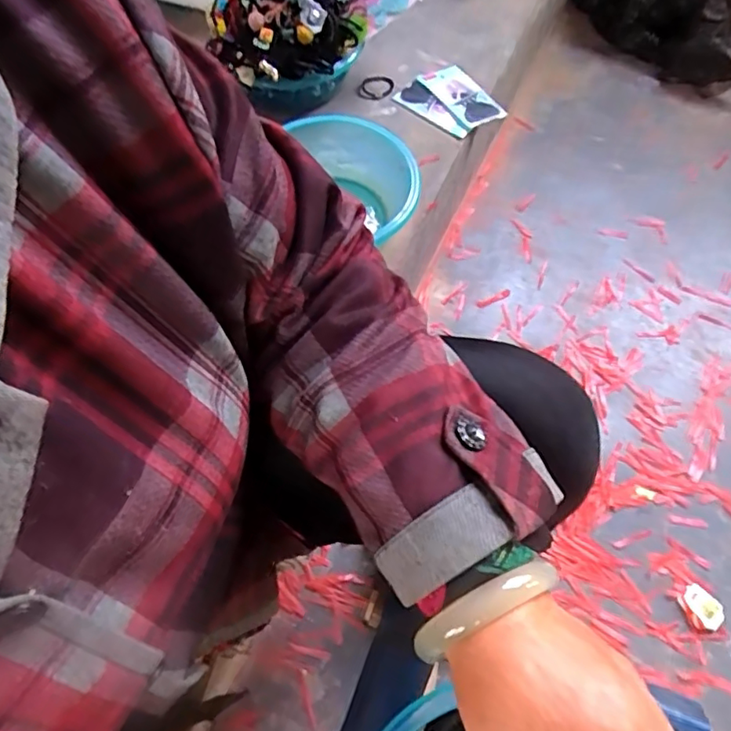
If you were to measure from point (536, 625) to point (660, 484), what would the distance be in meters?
0.654

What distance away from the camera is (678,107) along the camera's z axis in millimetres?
1116

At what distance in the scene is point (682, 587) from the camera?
72.9 cm

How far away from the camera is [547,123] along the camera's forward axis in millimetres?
1108

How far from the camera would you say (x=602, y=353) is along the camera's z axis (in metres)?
0.892

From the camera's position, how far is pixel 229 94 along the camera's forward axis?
254 mm

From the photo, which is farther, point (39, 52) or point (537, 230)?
point (537, 230)

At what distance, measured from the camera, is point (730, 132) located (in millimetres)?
1067

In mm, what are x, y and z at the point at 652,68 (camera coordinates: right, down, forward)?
(608, -630, 1186)

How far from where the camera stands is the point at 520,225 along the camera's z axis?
100.2cm

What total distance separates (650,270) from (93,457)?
0.965 meters

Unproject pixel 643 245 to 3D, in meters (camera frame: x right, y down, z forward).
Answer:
(0.487, -0.211, 0.979)

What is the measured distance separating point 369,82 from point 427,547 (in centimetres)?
84.5

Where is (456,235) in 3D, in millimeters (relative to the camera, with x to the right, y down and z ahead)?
(161, -229, 986)

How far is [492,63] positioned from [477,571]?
0.947 m

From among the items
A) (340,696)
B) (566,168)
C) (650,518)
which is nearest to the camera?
(340,696)

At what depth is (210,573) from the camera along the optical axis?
321mm

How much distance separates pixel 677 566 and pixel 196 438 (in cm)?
73.2

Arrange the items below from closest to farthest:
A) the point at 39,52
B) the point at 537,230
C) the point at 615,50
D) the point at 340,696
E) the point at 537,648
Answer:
the point at 39,52 < the point at 537,648 < the point at 340,696 < the point at 537,230 < the point at 615,50

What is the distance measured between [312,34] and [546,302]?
1.770 feet

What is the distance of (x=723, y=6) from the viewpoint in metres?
1.001

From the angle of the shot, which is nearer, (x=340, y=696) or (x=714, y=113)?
(x=340, y=696)

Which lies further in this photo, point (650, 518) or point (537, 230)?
point (537, 230)
